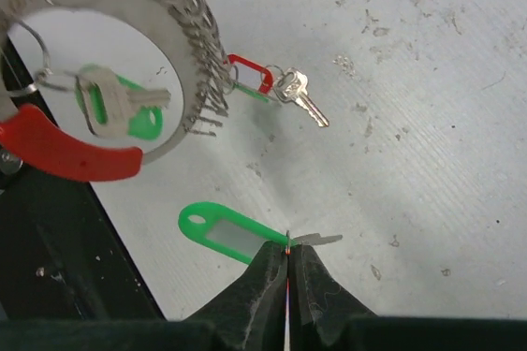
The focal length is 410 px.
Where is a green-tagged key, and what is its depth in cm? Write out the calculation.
Pixel: (125, 106)
Edges: (76, 95), (162, 115)
Apparent size = √((162 - 76)² + (115 - 95)²) = 88 px
Physical size ≈ 3.2 cm
Depth = focal length × physical size / apparent size = 410 × 3.2 / 88 = 14.9 cm
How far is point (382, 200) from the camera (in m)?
0.28
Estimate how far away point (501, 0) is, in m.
0.26
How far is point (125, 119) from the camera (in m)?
0.15
